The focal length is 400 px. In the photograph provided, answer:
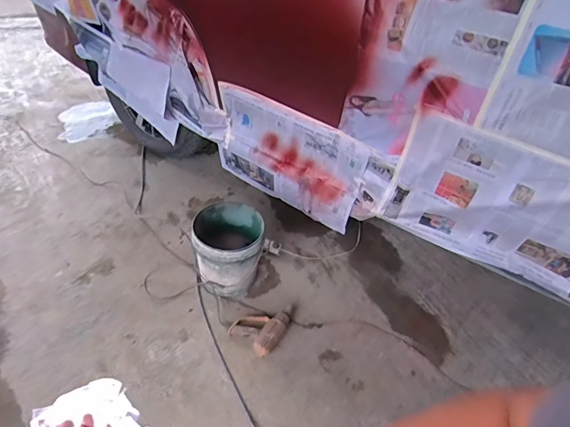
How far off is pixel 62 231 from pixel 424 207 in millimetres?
1744

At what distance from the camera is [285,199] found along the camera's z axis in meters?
2.166

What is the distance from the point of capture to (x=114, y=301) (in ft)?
5.722

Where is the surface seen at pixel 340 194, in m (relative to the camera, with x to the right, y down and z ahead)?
(0.267, -0.091, 1.906)

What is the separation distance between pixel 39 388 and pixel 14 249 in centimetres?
77.9

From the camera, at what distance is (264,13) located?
1.681 metres

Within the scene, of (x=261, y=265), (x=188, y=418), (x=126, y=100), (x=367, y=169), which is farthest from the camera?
(x=126, y=100)

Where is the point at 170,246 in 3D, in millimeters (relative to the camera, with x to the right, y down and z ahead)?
(-581, 168, 2020)

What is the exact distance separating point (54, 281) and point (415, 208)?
1632 millimetres

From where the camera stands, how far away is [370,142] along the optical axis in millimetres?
1678

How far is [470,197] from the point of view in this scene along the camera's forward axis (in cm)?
158.0

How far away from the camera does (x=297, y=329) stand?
1.713m

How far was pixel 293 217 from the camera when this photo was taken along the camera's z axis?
2212 mm

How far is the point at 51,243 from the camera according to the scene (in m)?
1.948

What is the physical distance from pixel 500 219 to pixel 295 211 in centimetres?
100.7

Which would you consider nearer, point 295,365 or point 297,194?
point 295,365

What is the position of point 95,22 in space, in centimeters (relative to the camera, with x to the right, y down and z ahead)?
(-102.0, -102.7, 213.9)

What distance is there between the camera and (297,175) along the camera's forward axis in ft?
6.594

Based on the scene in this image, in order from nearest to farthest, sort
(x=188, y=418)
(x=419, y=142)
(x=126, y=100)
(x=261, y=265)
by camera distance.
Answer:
(x=188, y=418), (x=419, y=142), (x=261, y=265), (x=126, y=100)

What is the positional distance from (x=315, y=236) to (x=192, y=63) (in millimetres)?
1085

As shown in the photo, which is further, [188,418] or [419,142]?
[419,142]

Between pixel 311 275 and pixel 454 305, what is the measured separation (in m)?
0.728

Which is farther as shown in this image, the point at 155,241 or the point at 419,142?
the point at 155,241
